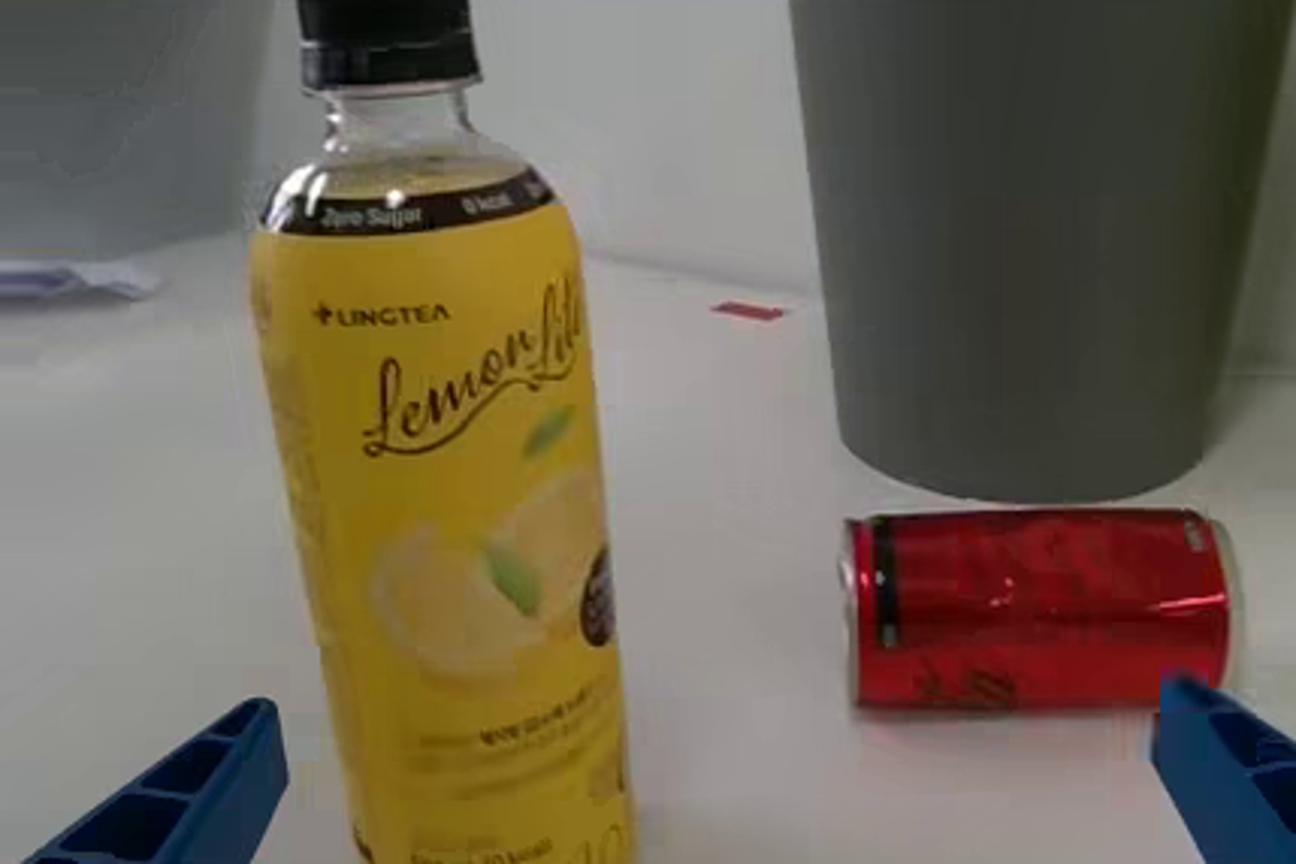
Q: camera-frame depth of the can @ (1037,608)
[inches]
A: 12.3
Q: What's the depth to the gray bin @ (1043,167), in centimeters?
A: 39.9
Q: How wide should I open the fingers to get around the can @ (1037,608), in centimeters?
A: 5.6
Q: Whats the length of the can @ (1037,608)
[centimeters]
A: 9.9
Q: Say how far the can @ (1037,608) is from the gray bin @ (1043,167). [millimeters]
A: 160
